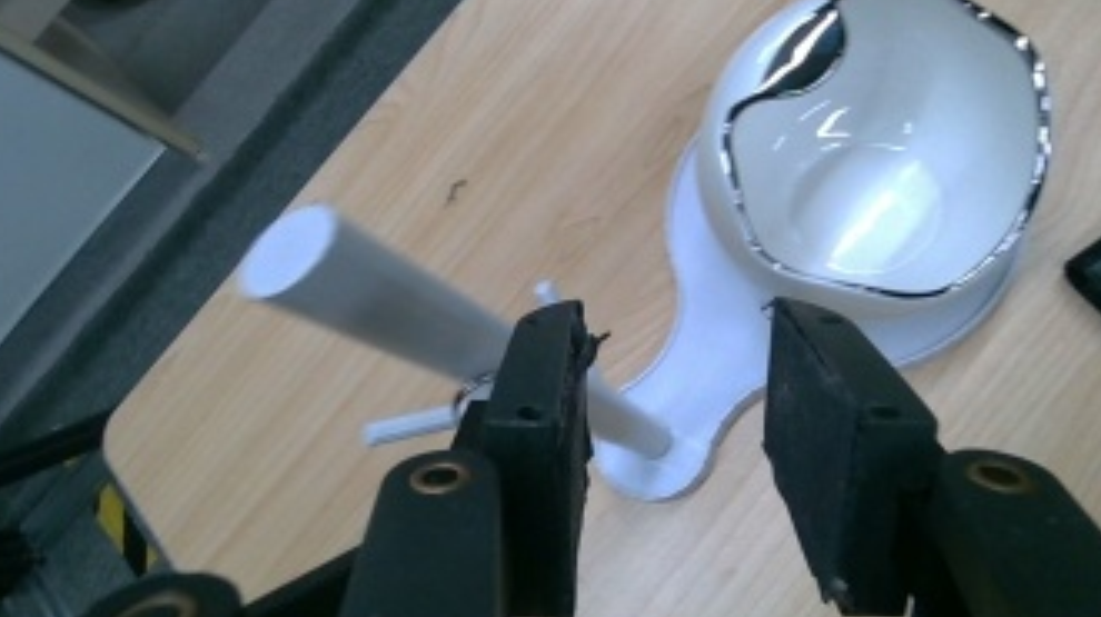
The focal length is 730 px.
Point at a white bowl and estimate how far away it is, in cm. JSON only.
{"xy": [875, 135], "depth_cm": 34.5}
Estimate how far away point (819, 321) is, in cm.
9.8
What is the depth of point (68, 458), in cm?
118.7
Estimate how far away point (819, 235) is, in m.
0.343
